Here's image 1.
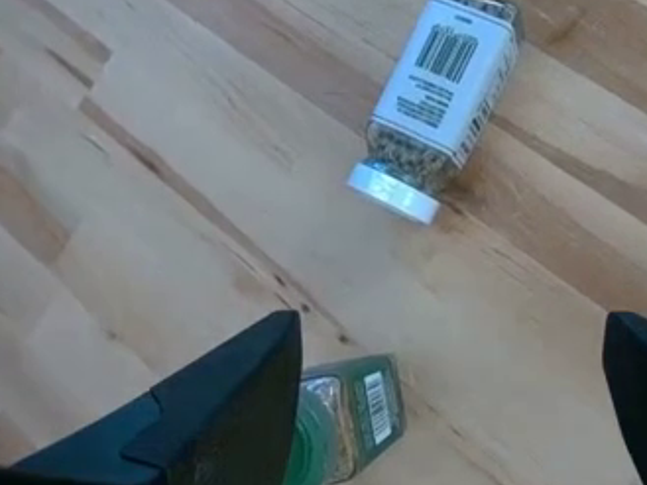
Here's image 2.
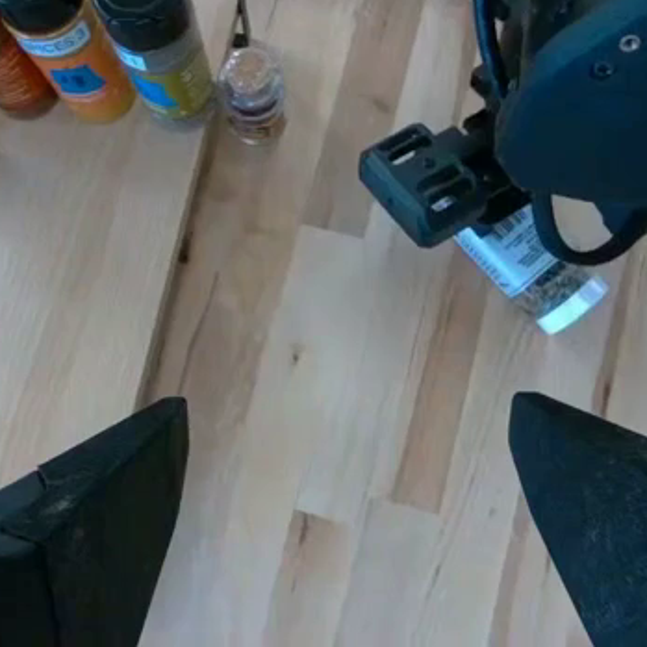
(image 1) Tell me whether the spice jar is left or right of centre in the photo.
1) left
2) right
2)
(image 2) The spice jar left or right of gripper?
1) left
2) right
1)
